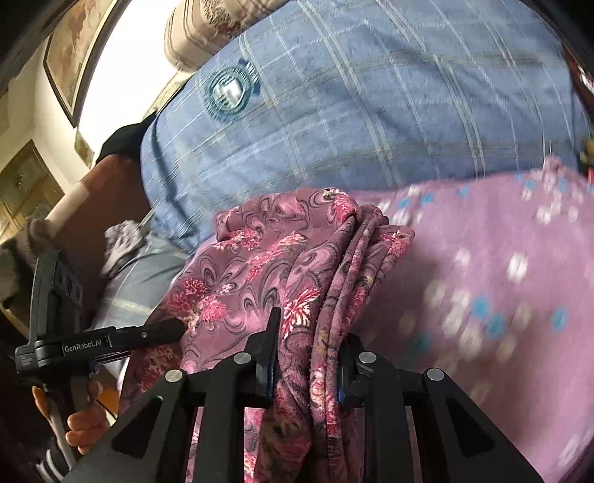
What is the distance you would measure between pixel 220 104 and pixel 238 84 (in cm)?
6.2

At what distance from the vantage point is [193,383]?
6.5 centimetres

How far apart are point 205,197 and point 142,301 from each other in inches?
12.66

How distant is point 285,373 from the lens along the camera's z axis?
7.7 centimetres

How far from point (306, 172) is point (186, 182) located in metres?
0.334

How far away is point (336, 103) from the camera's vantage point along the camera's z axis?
1.011 ft

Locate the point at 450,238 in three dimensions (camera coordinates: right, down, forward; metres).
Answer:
(0.170, -0.015, 0.221)

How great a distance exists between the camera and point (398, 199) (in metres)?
0.328

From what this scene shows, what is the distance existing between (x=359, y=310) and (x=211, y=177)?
0.502 meters

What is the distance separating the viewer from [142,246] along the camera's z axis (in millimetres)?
600

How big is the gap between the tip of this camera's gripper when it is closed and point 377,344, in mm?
105

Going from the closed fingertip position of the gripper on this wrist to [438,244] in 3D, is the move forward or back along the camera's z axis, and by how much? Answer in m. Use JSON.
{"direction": "forward", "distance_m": 0.096}

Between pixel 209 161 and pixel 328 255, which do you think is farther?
pixel 209 161

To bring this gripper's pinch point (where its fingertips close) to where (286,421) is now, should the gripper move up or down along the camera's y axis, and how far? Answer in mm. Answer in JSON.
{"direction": "down", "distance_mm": 24}

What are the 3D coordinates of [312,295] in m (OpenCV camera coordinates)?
(0.005, 0.019, 0.098)

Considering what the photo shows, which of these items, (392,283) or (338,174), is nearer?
(392,283)

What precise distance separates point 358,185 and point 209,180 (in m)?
0.342

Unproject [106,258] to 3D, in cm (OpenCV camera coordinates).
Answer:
(-63.7, 2.0, 54.7)

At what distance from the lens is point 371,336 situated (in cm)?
20.0

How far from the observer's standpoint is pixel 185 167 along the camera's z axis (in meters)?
0.504

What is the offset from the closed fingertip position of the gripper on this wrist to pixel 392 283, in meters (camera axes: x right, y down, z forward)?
(0.097, -0.002, 0.101)

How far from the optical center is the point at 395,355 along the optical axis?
17.4 centimetres

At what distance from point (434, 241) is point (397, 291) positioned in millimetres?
77

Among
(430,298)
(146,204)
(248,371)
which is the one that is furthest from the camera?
(146,204)

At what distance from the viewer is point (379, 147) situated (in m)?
0.329

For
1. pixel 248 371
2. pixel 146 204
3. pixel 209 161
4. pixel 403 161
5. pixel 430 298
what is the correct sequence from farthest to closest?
pixel 146 204
pixel 209 161
pixel 403 161
pixel 430 298
pixel 248 371
